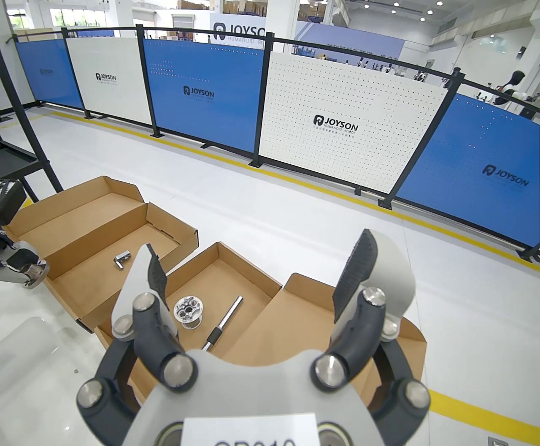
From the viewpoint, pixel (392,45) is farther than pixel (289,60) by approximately 7 feet.
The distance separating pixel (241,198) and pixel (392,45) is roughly 14 feet.
